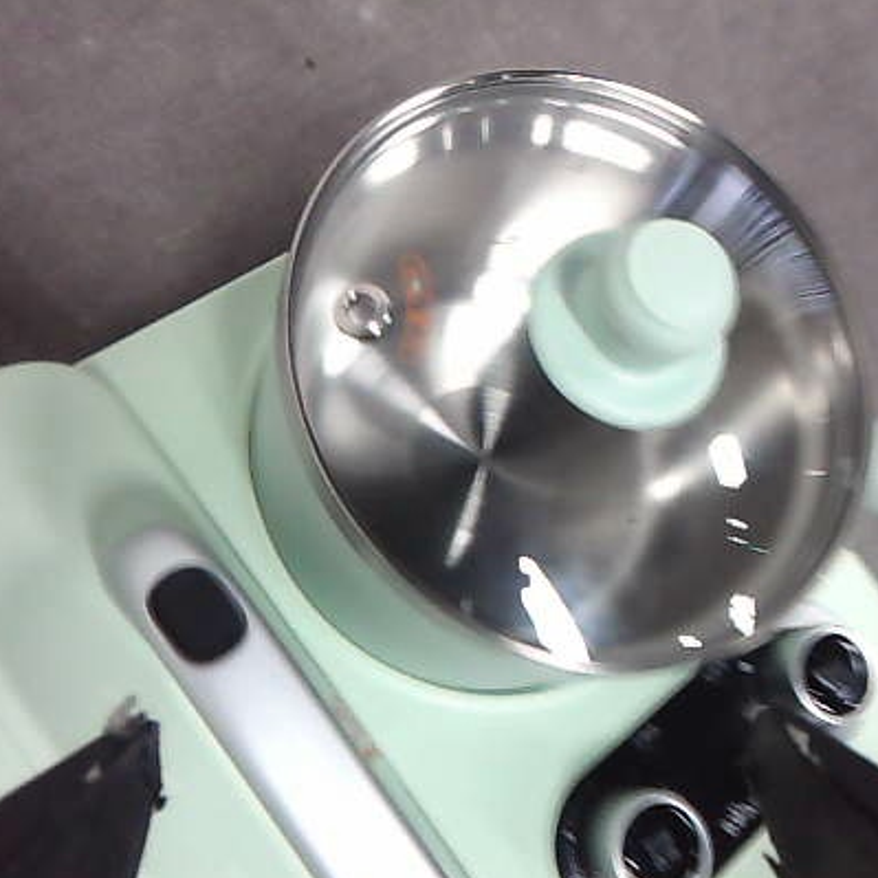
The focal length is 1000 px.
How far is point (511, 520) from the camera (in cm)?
23.6
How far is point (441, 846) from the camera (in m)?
0.29
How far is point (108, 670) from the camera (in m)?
0.25
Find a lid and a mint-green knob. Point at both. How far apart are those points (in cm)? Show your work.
Lid: pixel (582, 412), depth: about 23.0 cm
Mint-green knob: pixel (634, 304), depth: about 21.0 cm
Difference in the image plane: about 2.3 cm
Depth difference = 23.0 - 21.0 = 2.0 cm
Total distance = sqrt(difference in the image plane^2 + depth difference^2) = sqrt(2.3^2 + 2.0^2) = 3.0 cm
